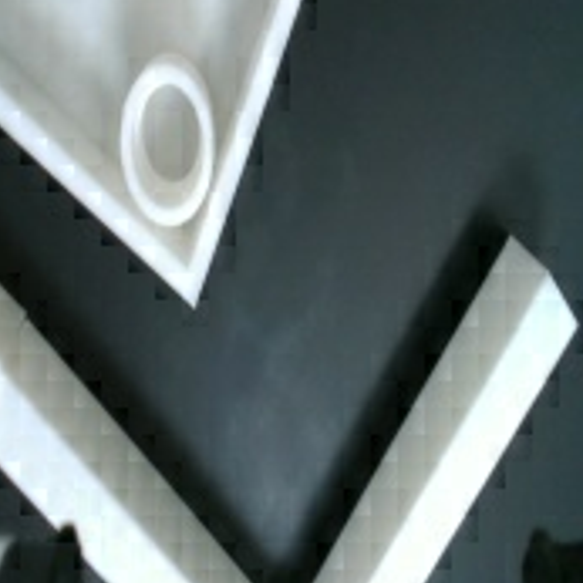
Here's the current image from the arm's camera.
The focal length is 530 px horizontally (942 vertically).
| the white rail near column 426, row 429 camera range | 23 cm |
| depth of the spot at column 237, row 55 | 21 cm |
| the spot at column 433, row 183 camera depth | 23 cm |
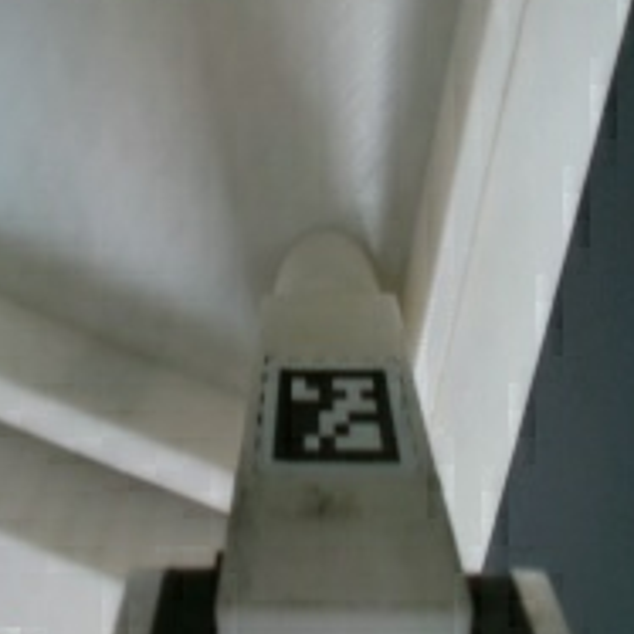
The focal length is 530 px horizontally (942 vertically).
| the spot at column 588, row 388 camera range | 16 cm |
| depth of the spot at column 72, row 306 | 16 cm |
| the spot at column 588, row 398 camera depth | 16 cm |
